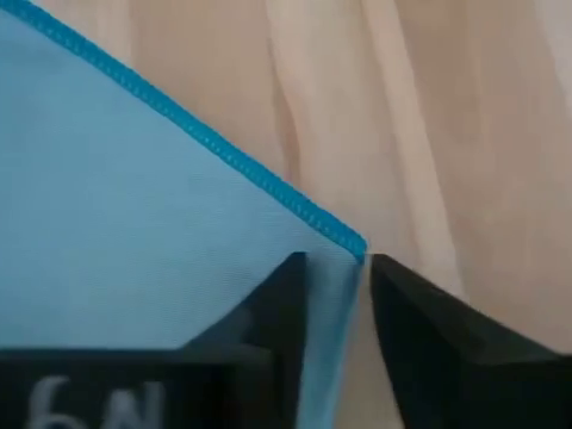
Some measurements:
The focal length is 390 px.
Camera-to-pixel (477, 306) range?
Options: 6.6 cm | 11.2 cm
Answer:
11.2 cm
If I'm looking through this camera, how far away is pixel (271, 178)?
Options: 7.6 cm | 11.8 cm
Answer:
11.8 cm
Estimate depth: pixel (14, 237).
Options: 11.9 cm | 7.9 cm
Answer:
11.9 cm
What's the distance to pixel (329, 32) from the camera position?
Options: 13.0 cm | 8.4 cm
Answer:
13.0 cm
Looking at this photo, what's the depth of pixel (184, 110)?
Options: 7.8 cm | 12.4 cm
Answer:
12.4 cm
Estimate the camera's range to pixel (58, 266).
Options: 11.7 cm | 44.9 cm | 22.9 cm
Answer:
11.7 cm
